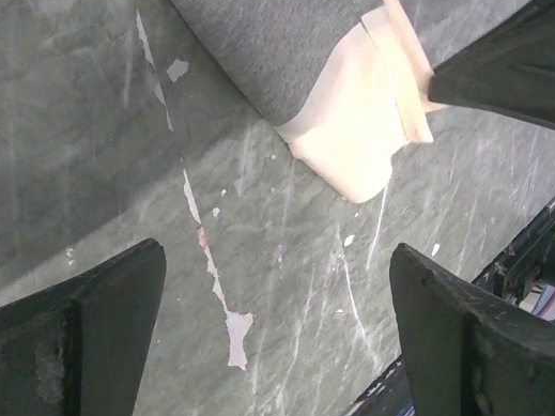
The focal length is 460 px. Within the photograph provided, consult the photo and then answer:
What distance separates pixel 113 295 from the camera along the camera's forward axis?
0.357 feet

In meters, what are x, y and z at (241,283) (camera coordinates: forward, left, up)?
(0.218, 0.017, -0.035)

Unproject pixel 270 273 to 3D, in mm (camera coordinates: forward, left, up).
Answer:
(229, 3, -32)

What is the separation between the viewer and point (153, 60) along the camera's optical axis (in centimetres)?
15.8

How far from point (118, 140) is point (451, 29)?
0.209 meters

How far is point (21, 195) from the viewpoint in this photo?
0.475ft

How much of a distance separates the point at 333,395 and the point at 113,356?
0.750 ft

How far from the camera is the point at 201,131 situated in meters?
0.179

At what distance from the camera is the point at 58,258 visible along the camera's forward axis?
158 mm

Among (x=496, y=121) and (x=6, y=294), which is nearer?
(x=6, y=294)

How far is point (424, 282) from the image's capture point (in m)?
0.109

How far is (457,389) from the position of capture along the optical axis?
87 mm

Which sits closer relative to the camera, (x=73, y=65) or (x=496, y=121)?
(x=73, y=65)

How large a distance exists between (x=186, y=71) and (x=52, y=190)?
6.1cm

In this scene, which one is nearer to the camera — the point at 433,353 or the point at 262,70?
the point at 433,353

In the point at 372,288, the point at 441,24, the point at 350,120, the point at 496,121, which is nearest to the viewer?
the point at 350,120

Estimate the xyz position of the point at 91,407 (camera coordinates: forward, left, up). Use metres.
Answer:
(0.099, 0.039, -0.042)

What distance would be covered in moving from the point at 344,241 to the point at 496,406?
19.2cm

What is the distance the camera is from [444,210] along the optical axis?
0.328 metres

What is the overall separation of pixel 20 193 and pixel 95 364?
0.232 feet

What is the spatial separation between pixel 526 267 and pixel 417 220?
22.6cm

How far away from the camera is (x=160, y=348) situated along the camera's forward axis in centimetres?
19.9

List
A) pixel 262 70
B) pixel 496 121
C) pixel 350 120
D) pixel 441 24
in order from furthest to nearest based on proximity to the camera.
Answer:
pixel 496 121 → pixel 441 24 → pixel 350 120 → pixel 262 70
